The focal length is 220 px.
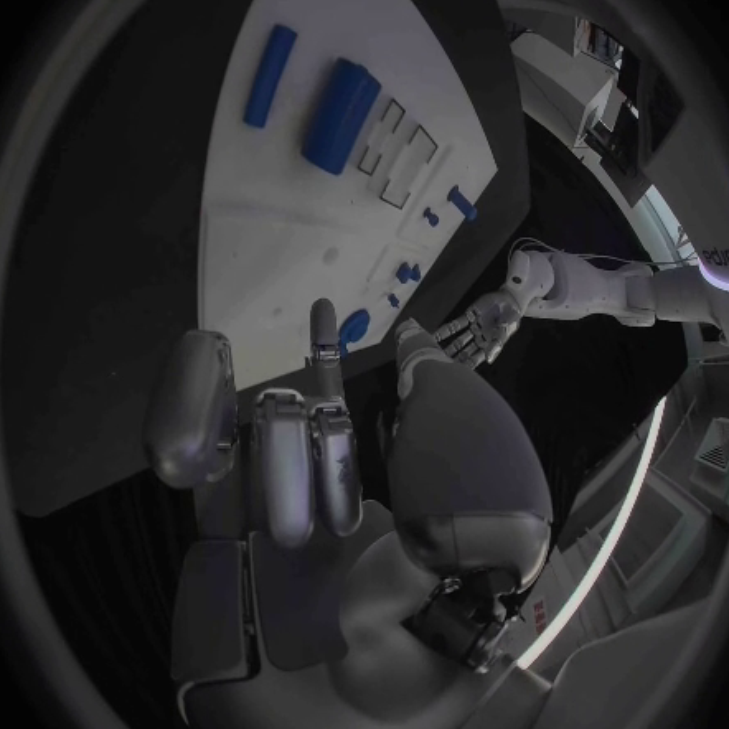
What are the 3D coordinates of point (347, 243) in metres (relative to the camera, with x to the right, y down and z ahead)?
(-0.018, -0.104, 0.223)

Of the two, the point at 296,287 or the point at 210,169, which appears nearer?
the point at 210,169

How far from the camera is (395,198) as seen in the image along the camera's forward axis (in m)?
0.202

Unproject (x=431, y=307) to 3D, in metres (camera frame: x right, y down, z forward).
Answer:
(0.185, -0.127, 0.590)

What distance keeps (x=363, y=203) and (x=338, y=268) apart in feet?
0.212

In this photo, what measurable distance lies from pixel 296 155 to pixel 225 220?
64 millimetres

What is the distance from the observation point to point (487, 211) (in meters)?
0.388

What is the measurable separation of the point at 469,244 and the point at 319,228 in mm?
407

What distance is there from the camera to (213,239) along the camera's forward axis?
126 millimetres

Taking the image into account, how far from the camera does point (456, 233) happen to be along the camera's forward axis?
374 mm

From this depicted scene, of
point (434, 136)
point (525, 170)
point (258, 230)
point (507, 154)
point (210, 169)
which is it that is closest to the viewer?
point (210, 169)

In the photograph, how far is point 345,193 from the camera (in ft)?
0.612

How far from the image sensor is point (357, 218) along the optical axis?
21.7cm

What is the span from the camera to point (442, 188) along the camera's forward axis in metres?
0.250

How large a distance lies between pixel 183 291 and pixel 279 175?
112 mm

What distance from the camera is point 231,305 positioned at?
176 mm

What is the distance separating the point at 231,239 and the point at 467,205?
0.916 ft

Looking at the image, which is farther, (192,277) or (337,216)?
(337,216)

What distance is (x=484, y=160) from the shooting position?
0.256m

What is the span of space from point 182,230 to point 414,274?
1.063 ft

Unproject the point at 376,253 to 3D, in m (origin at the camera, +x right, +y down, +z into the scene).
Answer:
(0.016, -0.118, 0.279)

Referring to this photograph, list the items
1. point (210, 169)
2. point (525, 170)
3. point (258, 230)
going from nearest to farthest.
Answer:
1. point (210, 169)
2. point (258, 230)
3. point (525, 170)

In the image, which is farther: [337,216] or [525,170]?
[525,170]
